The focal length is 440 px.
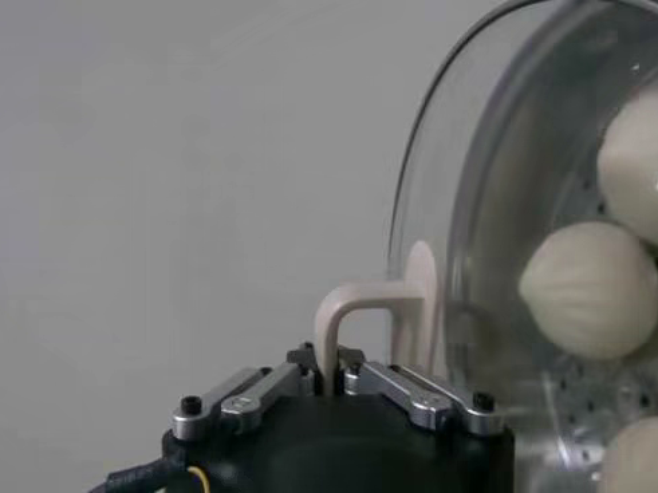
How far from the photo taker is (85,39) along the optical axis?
488 millimetres

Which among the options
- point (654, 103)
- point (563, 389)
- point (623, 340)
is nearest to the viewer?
point (654, 103)

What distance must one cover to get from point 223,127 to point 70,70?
0.190 metres

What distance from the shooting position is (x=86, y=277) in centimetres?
51.4

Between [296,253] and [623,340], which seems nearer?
[623,340]

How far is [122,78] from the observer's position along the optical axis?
494 millimetres

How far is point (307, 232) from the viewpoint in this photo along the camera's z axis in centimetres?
52.2

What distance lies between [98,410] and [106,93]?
1.267 feet

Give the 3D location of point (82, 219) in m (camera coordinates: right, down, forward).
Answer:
(-0.295, -0.033, 0.507)

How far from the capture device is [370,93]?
512mm

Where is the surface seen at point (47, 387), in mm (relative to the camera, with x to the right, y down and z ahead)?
(-352, 177, 523)

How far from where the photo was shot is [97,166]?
50.2cm

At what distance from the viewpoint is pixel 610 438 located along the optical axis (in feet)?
0.865

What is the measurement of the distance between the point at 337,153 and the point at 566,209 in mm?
277

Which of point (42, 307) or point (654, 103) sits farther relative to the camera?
point (42, 307)

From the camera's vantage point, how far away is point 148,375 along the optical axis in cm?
52.6

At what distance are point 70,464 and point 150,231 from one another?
12.46 inches

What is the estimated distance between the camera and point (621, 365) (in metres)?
0.256

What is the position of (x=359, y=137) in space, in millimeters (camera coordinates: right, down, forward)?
(35, -127, 516)

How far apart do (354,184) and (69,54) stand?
14.32 inches

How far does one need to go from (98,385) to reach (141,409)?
0.201ft

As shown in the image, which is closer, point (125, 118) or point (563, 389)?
point (563, 389)

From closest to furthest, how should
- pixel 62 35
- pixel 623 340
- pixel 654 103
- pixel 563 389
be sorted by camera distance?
pixel 654 103 → pixel 623 340 → pixel 563 389 → pixel 62 35
